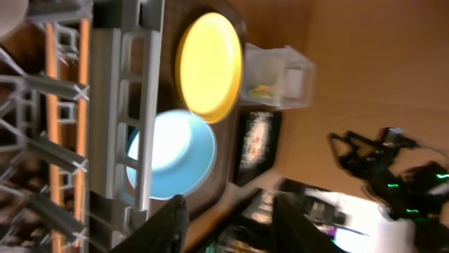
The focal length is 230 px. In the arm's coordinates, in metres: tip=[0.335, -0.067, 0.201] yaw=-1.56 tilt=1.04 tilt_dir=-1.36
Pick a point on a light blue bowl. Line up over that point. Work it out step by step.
Light blue bowl: pixel (184, 143)
Spot straight below the gripper: (27, 130)
Gap right in the picture ≈ 0.200 m
Gap up in the picture ≈ -0.074 m
Picture right, in the arm's axes = (cos(yaw), sin(yaw)) = (cos(-1.56), sin(-1.56)) = (0.011, -1.000)
Picture up, in the arm's axes = (-sin(yaw), cos(yaw)) = (1.000, 0.011)
Move = gap right × picture right + gap up × picture up = 0.200 × (0.011, -1.000) + (-0.074) × (1.000, 0.011) = (-0.072, -0.201) m
Target = tip + move = (0.335, -0.067) + (-0.072, -0.201) = (0.263, -0.268) m
Distance to move = √((-0.072)² + (-0.201)²) = 0.214 m
Already lined up (within 0.02 m)? 0.214 ≥ 0.02, so no
